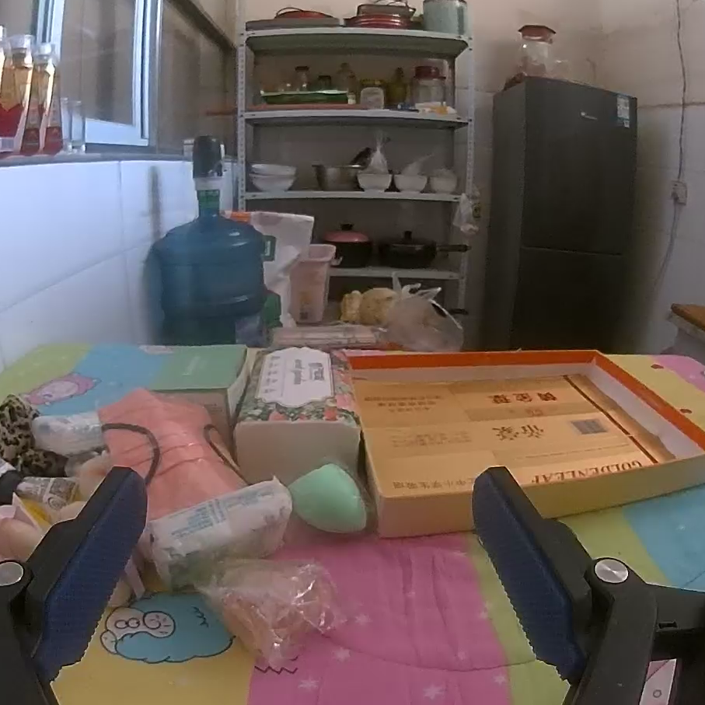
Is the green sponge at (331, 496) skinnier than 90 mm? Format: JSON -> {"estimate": true}
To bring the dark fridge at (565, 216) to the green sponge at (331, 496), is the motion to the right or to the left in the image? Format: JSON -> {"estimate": "left"}
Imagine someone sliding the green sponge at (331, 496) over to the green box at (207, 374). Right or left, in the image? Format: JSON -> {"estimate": "left"}
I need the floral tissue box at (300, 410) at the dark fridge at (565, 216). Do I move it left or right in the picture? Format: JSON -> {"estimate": "right"}
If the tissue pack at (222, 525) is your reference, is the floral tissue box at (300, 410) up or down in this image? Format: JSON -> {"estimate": "up"}
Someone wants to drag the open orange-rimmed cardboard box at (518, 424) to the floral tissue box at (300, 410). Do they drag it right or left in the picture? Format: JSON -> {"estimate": "left"}
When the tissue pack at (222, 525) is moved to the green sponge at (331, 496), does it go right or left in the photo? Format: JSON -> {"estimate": "right"}
